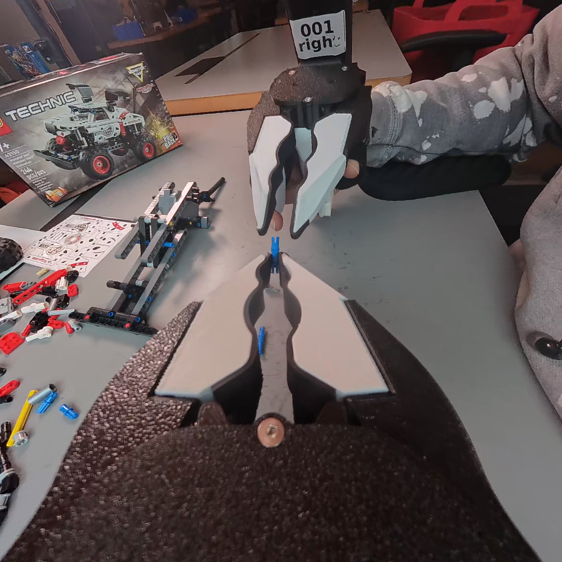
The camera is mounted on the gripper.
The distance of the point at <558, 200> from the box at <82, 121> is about 0.591 metres.
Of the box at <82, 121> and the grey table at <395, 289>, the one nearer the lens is the grey table.
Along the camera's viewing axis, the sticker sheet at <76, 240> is 0.332 metres out.
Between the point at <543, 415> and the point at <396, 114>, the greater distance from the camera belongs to the point at <396, 114>.
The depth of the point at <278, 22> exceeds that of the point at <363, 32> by 1.053 metres.
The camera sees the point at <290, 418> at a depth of 0.165 metres.
